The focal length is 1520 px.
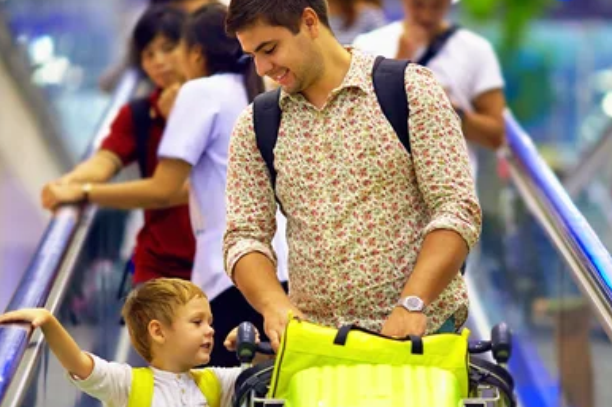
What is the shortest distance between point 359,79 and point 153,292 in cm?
77

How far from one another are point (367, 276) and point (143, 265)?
1.69 m

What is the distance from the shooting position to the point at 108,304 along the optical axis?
562 centimetres

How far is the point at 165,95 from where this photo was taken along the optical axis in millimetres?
5643

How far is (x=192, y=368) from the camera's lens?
13.3 feet

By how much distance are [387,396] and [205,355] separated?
86 cm

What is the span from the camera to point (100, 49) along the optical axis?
51.0 feet

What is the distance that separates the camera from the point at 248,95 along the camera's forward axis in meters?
4.99

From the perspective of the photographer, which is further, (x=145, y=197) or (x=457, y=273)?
(x=145, y=197)

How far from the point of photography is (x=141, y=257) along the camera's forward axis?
5345mm

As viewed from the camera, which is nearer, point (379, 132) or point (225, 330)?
point (379, 132)

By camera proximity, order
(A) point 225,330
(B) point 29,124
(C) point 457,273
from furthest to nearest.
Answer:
(B) point 29,124, (A) point 225,330, (C) point 457,273

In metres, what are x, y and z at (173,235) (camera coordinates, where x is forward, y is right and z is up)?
(5.38, -0.47, -0.11)

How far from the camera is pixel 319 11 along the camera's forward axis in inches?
151

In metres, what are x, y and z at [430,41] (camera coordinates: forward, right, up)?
(6.71, 0.55, 0.71)

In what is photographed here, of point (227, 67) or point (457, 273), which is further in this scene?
point (227, 67)

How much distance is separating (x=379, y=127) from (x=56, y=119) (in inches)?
407

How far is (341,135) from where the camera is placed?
3.86 meters

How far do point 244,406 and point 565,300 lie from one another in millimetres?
3390

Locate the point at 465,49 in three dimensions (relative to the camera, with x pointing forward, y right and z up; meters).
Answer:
(6.61, 0.69, 0.67)

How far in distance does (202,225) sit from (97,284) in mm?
815

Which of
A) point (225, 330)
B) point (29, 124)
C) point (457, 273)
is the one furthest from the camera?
point (29, 124)

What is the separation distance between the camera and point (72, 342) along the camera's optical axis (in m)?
3.96
